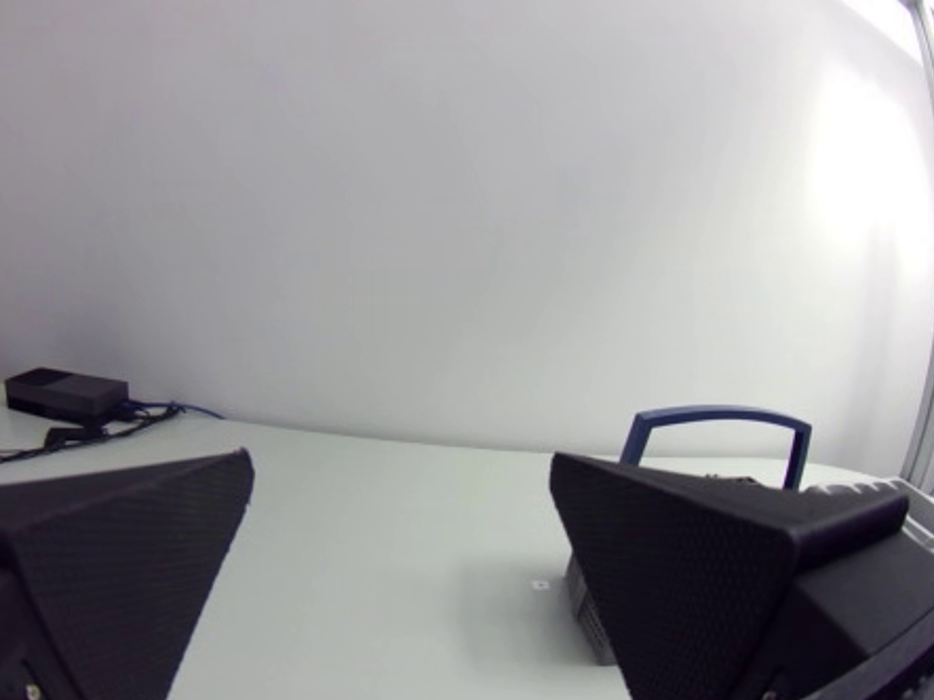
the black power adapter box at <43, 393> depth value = 66 cm
